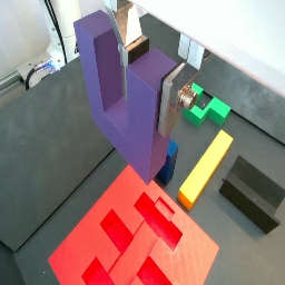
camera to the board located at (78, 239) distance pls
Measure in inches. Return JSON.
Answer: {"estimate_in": 13.3}
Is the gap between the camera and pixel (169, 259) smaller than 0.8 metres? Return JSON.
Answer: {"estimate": true}
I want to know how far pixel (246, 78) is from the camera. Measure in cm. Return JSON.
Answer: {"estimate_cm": 55.1}
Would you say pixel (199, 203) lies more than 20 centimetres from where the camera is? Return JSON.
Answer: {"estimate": true}
